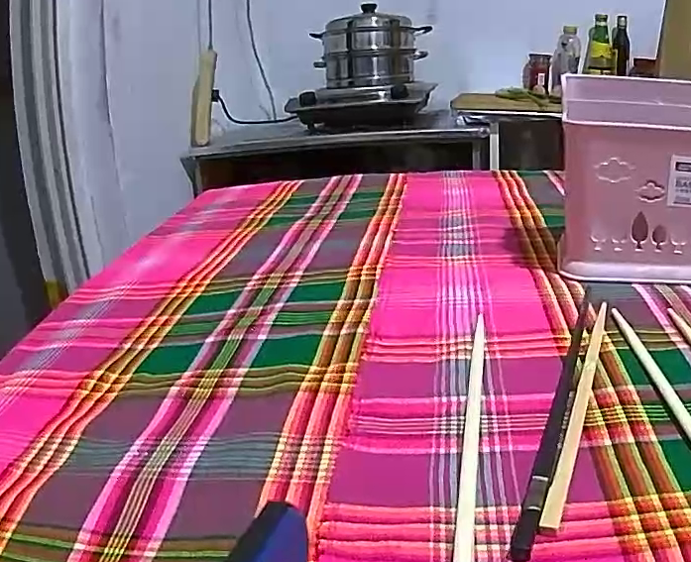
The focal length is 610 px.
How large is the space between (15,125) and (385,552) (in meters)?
1.642

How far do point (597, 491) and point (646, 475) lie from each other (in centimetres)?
2.3

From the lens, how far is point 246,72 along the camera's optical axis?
5.604ft

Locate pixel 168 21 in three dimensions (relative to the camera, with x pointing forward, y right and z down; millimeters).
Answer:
(1319, -451, -607)

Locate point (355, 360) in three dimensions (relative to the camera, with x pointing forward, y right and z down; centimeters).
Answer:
(32.2, 0.5, 4.2)

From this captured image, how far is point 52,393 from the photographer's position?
333 millimetres

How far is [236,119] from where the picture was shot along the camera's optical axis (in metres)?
1.685

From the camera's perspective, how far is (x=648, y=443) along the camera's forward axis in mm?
223

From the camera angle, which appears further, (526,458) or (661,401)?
(661,401)

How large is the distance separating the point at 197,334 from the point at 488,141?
1.064 m

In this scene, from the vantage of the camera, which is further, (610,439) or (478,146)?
(478,146)

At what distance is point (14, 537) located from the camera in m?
0.217

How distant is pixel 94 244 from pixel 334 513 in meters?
1.195

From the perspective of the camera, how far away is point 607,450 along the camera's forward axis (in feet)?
0.734

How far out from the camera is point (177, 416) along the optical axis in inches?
11.55

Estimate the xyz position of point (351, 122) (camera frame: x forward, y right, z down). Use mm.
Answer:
(1412, 2, -371)

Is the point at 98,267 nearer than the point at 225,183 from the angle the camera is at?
Yes

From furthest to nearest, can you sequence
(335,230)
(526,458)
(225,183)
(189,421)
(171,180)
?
(225,183), (171,180), (335,230), (189,421), (526,458)

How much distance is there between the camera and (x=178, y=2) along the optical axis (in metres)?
1.344

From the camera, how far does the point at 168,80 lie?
1350mm

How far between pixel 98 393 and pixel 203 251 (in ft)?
0.789

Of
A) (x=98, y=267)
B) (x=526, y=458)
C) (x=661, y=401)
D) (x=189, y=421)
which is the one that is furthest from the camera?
(x=98, y=267)

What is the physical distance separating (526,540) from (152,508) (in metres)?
0.148
